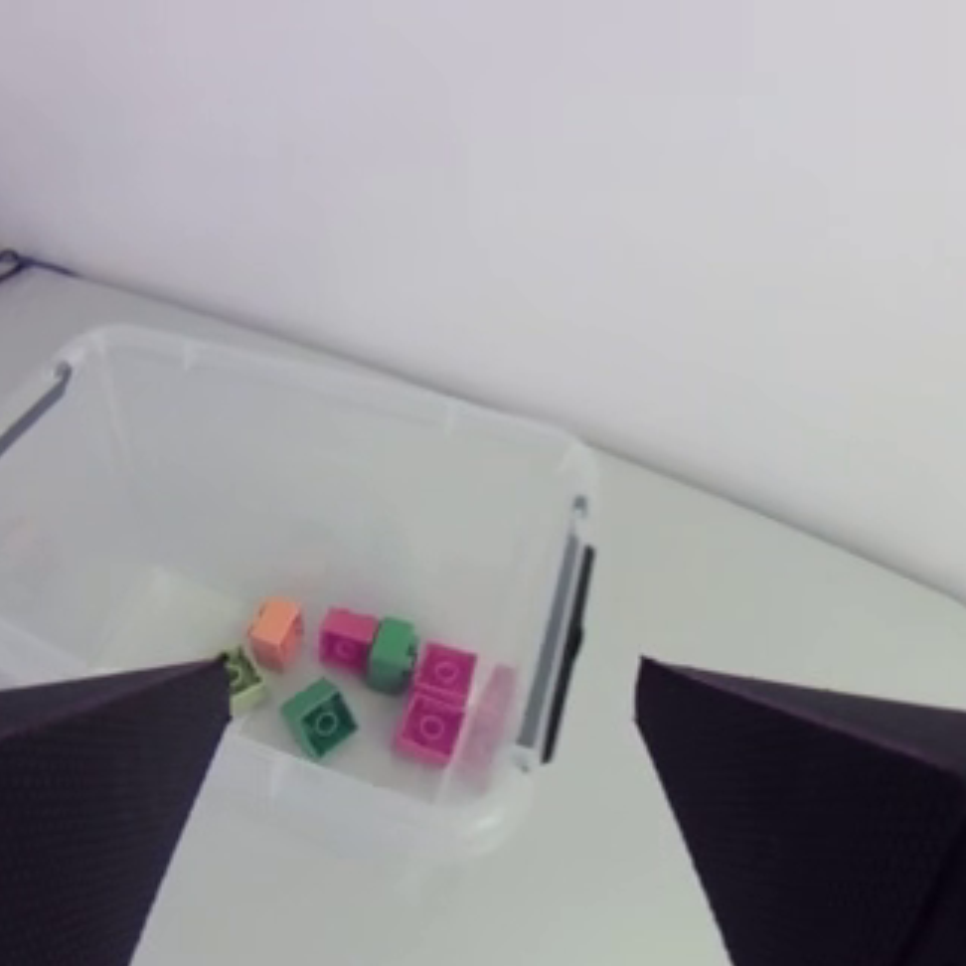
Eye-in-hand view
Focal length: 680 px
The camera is 14 inches above the work surface.
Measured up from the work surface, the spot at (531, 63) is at 12 inches.
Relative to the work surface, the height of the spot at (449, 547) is 4 inches.
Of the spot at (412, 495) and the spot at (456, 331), the spot at (412, 495) is higher.
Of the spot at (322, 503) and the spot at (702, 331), the spot at (322, 503) is lower.
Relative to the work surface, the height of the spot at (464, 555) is 4 inches.
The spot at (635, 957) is 0 inches above the work surface.
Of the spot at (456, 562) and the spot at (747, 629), the spot at (747, 629) is lower.
